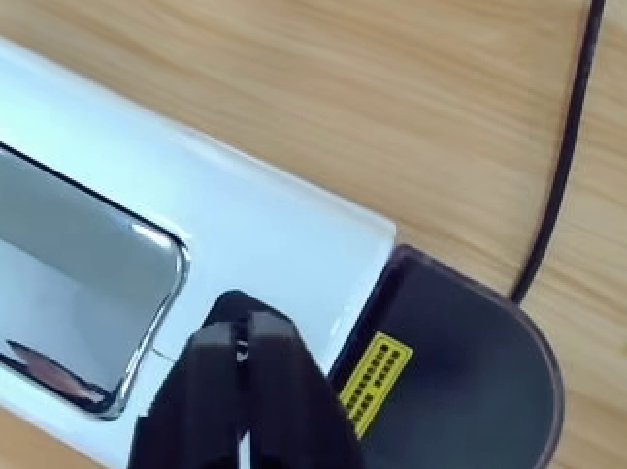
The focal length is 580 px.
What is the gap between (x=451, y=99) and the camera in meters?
0.36

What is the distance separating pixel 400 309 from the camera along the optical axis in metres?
0.18

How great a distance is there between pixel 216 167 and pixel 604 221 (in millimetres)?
266

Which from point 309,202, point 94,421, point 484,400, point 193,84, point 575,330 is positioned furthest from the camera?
point 193,84

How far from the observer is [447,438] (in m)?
0.18

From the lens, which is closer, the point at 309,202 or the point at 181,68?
the point at 309,202

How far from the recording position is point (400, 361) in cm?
18.1

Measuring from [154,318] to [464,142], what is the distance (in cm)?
26.4

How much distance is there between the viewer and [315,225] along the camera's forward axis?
149 mm

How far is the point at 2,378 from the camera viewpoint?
13.9 centimetres

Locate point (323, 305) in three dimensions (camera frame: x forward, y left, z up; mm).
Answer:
(136, -2, -16)

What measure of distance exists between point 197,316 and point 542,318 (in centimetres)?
26.6

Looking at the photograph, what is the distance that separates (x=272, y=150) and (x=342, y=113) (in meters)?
0.04

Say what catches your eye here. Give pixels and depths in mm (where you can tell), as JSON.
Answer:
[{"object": "black cable", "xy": [577, 74]}, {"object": "machine", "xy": [259, 221], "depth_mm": 145}]

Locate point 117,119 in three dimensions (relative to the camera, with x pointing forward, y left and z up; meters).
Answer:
(0.157, 0.052, 0.031)

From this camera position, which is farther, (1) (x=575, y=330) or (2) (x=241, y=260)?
(1) (x=575, y=330)

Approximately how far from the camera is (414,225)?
13.95 inches

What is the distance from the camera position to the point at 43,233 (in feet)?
0.45
